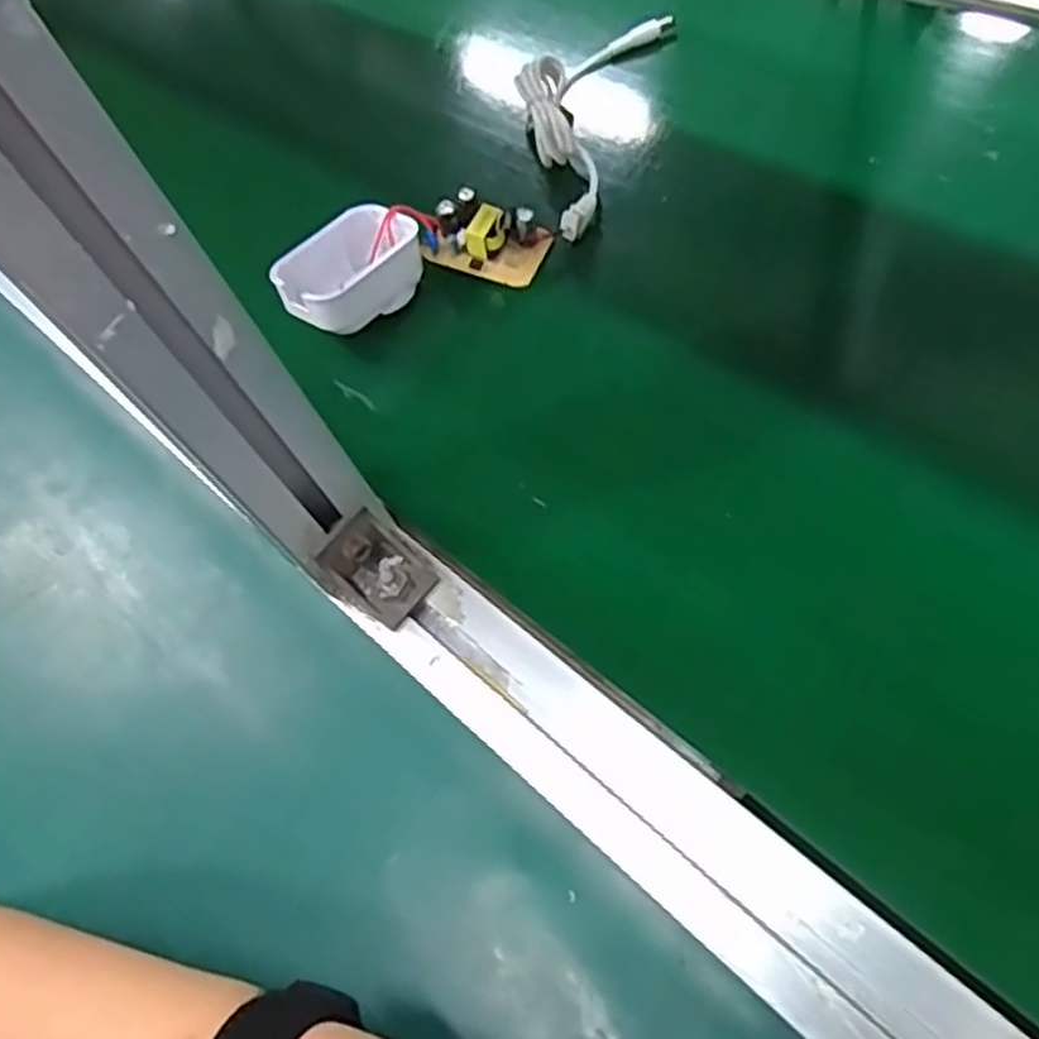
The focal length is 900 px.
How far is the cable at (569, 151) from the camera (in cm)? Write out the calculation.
Edges: (668, 14), (570, 243)
Actual size ≈ 13.3 cm
Size in the image = sqrt((668 - 570)^2 + (243 - 14)^2) = 249 px
Depth = focal length * actual size / size in the image = 900 * 13.3 / 249 = 48.1 cm
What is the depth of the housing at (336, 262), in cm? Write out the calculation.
Edges: (291, 315), (418, 224)
Actual size ≈ 7.6 cm
Size in the image = sqrt((418 - 291)^2 + (315 - 224)^2) = 156 px
Depth = focal length * actual size / size in the image = 900 * 7.6 / 156 = 43.8 cm
